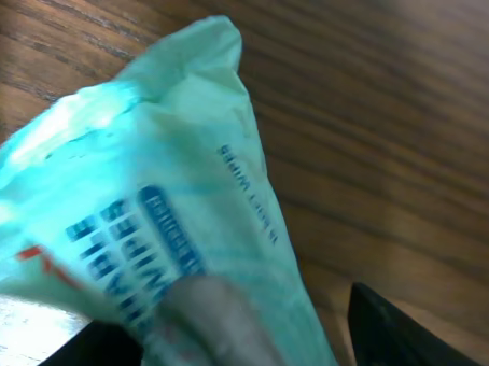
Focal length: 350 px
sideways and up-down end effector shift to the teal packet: Left: 0.02 meters, then up: 0.04 meters.
